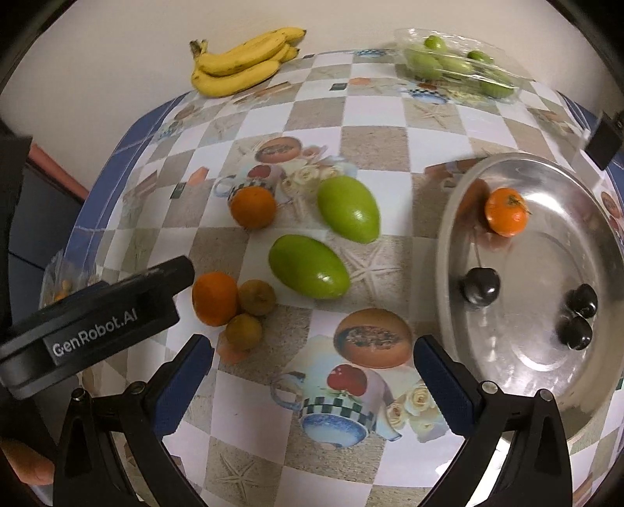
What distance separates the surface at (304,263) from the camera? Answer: Its depth is about 5.8 in.
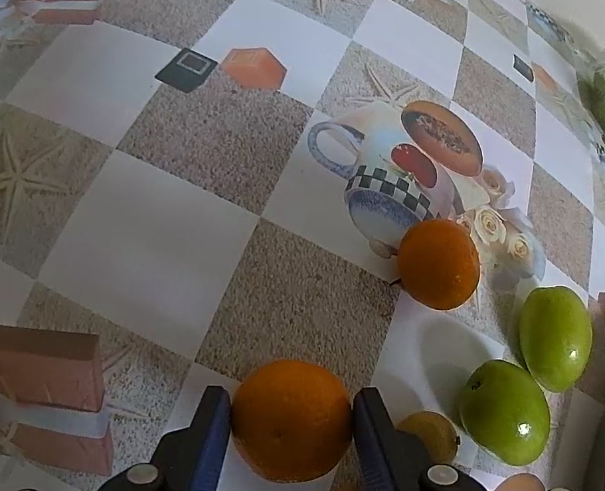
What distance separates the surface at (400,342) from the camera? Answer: Its depth is about 6.5 in.
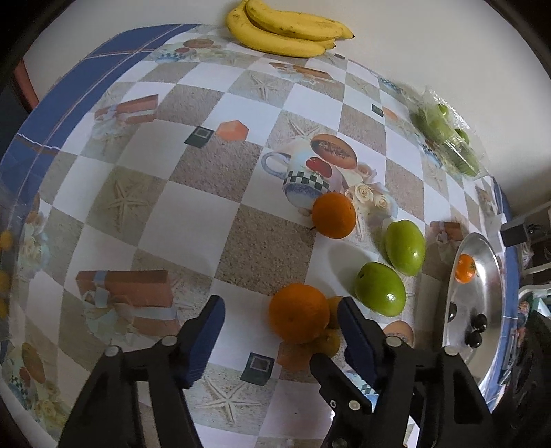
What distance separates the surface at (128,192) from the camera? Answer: Its depth is about 5.7 in.
